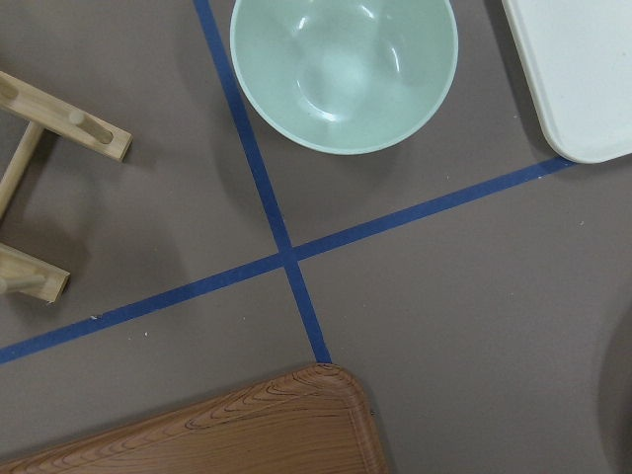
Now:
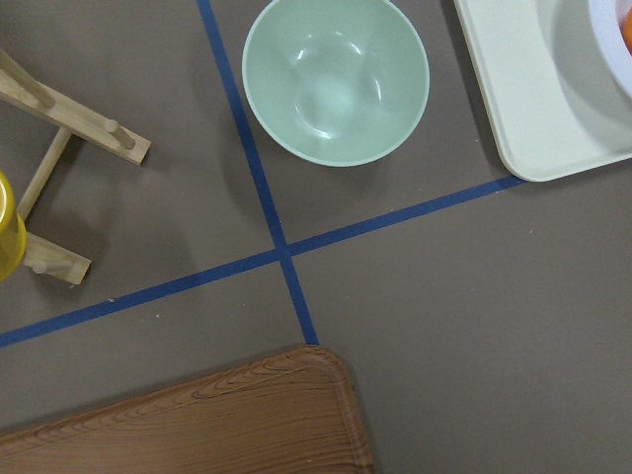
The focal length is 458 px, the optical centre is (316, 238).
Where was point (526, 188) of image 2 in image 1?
[576, 171]
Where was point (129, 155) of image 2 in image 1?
[107, 150]
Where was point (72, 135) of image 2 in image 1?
[44, 130]
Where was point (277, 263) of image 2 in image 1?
[282, 269]
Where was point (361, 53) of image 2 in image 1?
[375, 17]
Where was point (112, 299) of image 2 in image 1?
[94, 316]
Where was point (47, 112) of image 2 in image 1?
[9, 104]
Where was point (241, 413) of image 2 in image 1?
[243, 445]
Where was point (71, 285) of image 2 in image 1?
[47, 303]
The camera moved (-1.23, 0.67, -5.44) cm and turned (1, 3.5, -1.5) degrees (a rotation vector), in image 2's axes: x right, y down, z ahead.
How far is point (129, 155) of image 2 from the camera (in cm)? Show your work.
Same point in image 1: (107, 150)
Lens distortion: small
With the camera's turn undone = (107, 150) rotated by (-1, -3.5, 1.5) degrees = (75, 150)
Shift in x = 75 - 129 = -54 px
Pixels from centre = 75 - 316 = -241 px
Depth = (focal length × move right - pixels from centre × move ahead) / shift = (458 × (-1.23) - (-241) × (-5.44)) / (-54) = (-563.34 - 1311.04) / (-54) = -1874.38 / (-54) = 34.7 cm
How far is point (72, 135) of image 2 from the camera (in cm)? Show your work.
Same point in image 1: (44, 130)
Lens distortion: small
With the camera's turn undone = (44, 130) rotated by (-1, -3.5, 1.5) degrees = (9, 127)
Shift in x = 9 - 72 = -63 px
Pixels from centre = 9 - 316 = -307 px
Depth = (focal length × move right - pixels from centre × move ahead) / shift = (458 × (-1.23) - (-307) × (-5.44)) / (-63) = (-563.34 - 1670.08) / (-63) = -2233.42 / (-63) = 35.5 cm
